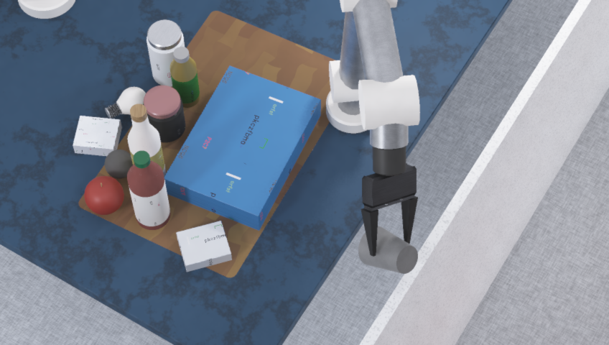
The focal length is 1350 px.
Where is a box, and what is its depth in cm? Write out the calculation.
Location: (97, 136)
Opposite edges: (75, 134), (119, 138)
Size in the image = √((119 - 75)² + (138 - 134)²) = 44 px
Physical size ≈ 8.7 cm
Depth = focal length · physical size / size in the image = 1350 · 8.7 / 44 = 266.9 cm
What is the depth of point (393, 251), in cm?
225.3
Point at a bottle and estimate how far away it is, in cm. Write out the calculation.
Location: (184, 77)
Opposite edges: (172, 78), (197, 75)
Size in the image = √((197 - 172)² + (78 - 75)²) = 25 px
Physical size ≈ 4.9 cm
Depth = focal length · physical size / size in the image = 1350 · 4.9 / 25 = 264.6 cm
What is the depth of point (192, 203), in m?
2.605
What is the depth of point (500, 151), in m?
2.490
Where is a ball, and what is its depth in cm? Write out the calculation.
Location: (118, 163)
Opposite edges: (111, 176), (124, 150)
Size in the image = √((124 - 111)² + (176 - 150)²) = 29 px
Physical size ≈ 5.5 cm
Depth = focal length · physical size / size in the image = 1350 · 5.5 / 29 = 256.0 cm
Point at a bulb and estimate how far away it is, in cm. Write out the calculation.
Location: (126, 102)
Opposite edges: (108, 116), (142, 90)
Size in the image = √((142 - 108)² + (116 - 90)²) = 43 px
Physical size ≈ 8.4 cm
Depth = focal length · physical size / size in the image = 1350 · 8.4 / 43 = 263.7 cm
